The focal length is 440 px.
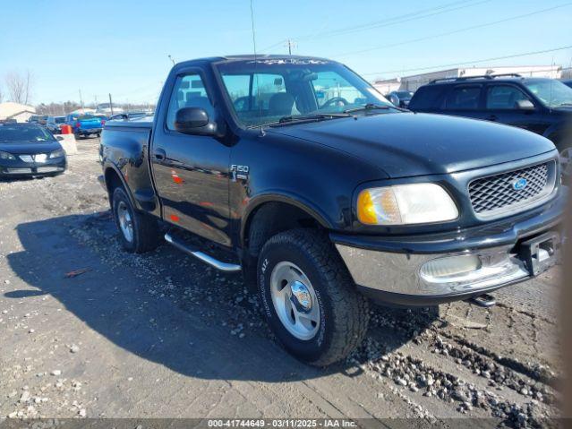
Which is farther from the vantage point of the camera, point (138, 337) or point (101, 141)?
point (101, 141)

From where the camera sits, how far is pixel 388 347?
311 centimetres

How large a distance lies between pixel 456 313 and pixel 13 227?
6978 mm

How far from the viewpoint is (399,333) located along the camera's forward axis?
3262 mm

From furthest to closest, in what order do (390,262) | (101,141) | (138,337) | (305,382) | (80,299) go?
(101,141) > (80,299) > (138,337) > (305,382) > (390,262)

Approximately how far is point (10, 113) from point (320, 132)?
87.5m

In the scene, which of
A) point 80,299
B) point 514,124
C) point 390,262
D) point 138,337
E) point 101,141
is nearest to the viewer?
point 390,262

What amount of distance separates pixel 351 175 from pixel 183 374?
1773 mm

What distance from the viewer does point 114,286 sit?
456 centimetres

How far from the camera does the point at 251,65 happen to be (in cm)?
382

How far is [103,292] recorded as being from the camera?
4415mm

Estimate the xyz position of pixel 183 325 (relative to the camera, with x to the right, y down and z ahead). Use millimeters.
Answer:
(-849, 924, 3643)

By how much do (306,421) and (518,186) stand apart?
1.87 meters

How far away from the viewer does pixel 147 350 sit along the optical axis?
10.9 feet

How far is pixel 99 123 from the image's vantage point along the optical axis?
88.7 feet

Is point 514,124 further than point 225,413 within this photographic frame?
Yes

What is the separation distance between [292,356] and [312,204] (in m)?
1.20

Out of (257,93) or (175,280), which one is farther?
(175,280)

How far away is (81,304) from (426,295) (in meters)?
3.28

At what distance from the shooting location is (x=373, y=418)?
2476 millimetres

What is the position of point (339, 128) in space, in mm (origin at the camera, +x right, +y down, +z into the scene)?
(374, -598, 3046)

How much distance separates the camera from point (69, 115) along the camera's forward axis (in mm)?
31148

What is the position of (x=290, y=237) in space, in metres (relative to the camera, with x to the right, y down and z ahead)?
(0.03, 0.15, 2.83)
